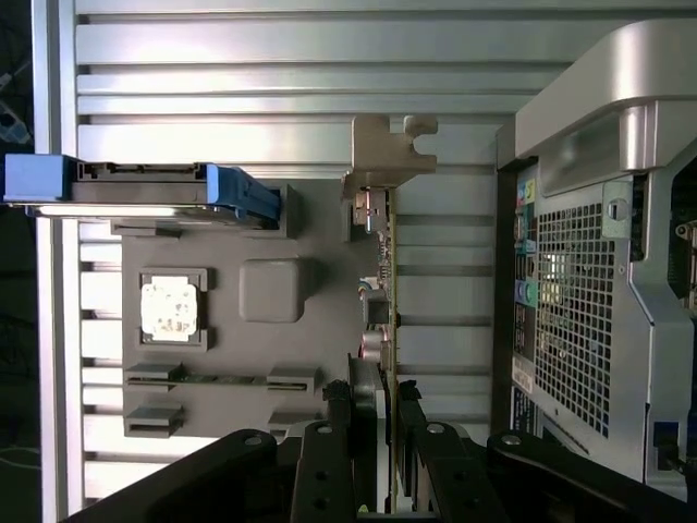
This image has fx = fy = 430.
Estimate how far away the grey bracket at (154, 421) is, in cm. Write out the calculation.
True size ~ 2.5 cm
Edge pixels: (154, 405), (154, 437)
Size in the image = 437 - 405 = 32 px
Distance = focal length * true size / size in the image = 430 * 2.5 / 32 = 33.6 cm
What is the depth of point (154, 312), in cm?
32.6
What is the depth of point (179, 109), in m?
0.345
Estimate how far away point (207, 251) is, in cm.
33.7
